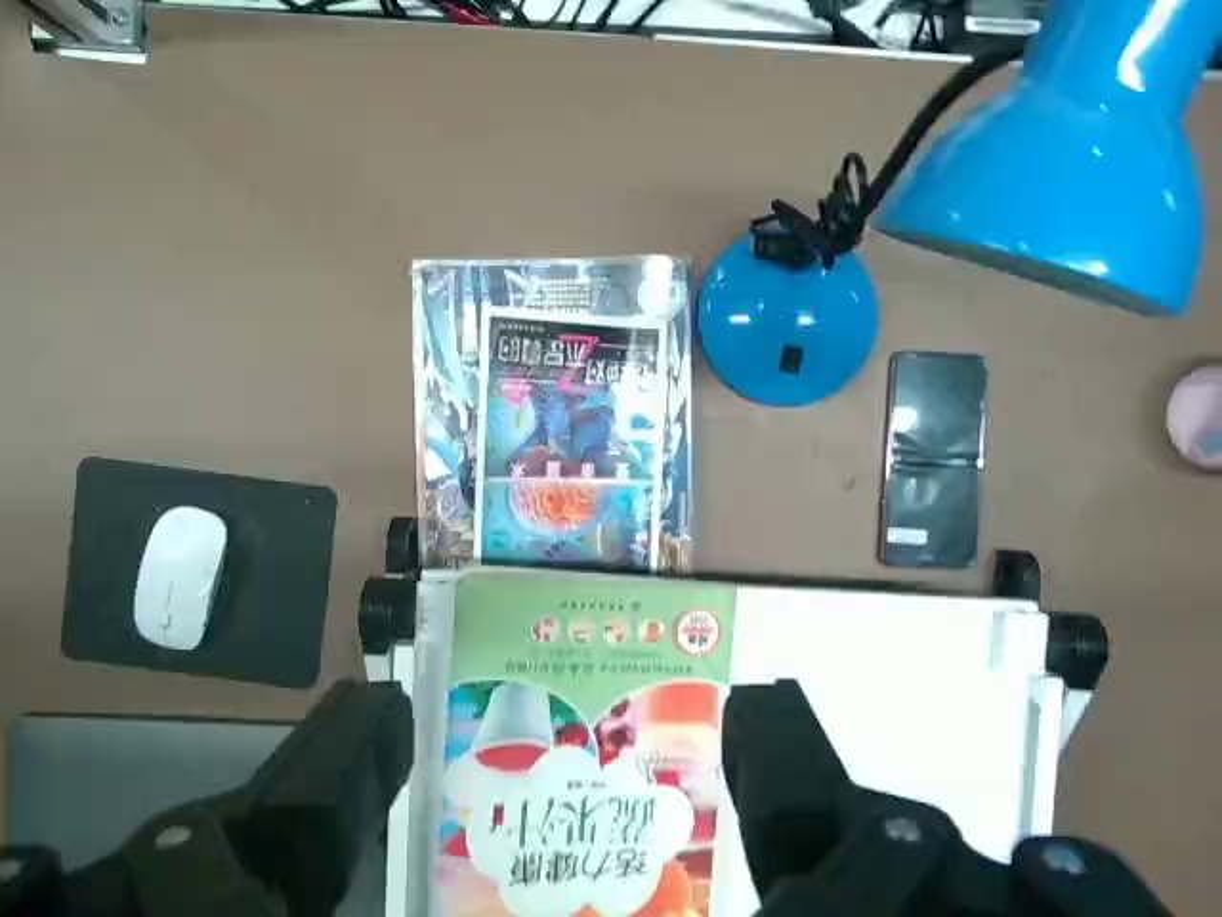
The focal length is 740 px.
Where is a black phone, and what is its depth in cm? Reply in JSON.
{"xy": [936, 459], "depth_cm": 57.4}
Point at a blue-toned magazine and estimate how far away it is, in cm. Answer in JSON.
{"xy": [550, 411], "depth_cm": 54.9}
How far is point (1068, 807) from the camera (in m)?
0.589
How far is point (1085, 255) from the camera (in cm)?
22.5
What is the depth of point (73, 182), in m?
0.572
